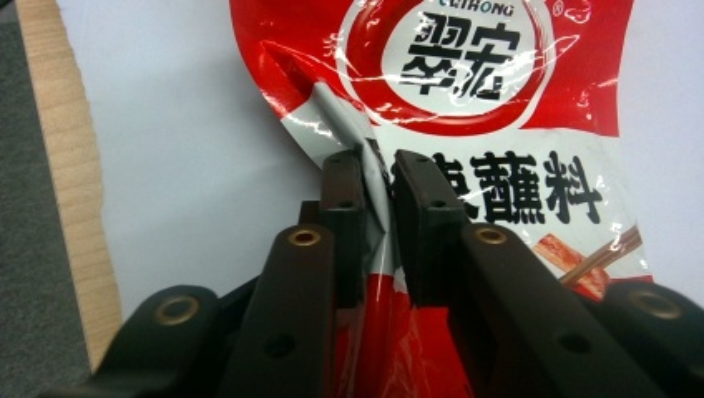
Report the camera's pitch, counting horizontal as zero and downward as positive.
73°.

